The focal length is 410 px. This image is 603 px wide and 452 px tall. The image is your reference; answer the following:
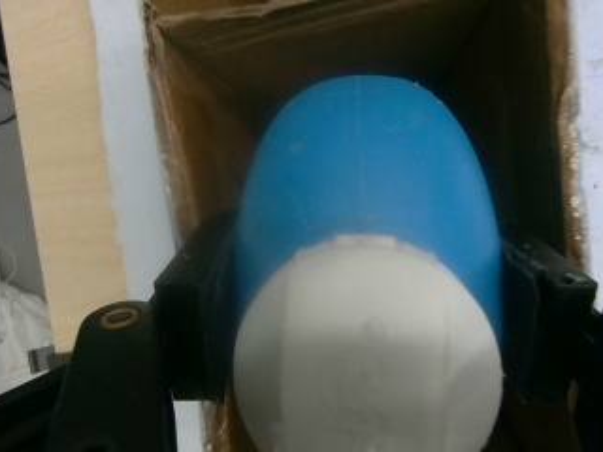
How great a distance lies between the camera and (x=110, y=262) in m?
0.310

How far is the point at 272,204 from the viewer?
0.079 meters

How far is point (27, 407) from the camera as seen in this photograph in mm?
67

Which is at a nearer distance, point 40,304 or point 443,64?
point 443,64

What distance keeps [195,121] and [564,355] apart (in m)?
0.108

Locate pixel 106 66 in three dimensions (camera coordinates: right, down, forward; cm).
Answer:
(-13.9, -11.4, 29.5)

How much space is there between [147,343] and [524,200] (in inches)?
3.52

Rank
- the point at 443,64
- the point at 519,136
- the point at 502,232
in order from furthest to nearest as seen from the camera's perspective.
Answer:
the point at 443,64 → the point at 519,136 → the point at 502,232

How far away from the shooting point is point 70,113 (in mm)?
310

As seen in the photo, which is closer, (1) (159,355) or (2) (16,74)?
(1) (159,355)

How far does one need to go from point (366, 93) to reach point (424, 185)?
0.025m

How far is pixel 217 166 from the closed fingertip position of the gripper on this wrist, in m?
0.052

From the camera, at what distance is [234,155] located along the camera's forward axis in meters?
0.145

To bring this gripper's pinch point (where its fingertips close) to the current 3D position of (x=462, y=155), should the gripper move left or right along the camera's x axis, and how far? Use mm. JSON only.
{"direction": "right", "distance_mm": 19}

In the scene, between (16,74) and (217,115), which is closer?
(217,115)

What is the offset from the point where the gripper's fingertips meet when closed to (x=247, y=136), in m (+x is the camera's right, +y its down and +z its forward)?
(-0.035, -0.043, 0.052)

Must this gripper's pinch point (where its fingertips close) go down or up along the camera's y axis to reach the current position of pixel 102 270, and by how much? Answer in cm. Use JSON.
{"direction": "down", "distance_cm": 2.6}

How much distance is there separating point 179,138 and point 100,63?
0.772ft

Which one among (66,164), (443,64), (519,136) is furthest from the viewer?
(66,164)

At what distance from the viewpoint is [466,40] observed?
0.138m

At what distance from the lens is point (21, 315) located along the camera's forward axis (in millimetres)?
1030

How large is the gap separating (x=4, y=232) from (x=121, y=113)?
3.304 ft

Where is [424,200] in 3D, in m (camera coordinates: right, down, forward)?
(0.022, -0.005, 0.073)

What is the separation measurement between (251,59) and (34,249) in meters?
1.143

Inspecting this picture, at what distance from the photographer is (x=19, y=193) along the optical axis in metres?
1.060

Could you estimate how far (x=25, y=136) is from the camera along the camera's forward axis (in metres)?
0.321

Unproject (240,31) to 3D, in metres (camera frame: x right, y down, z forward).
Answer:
(-0.017, -0.053, 0.112)
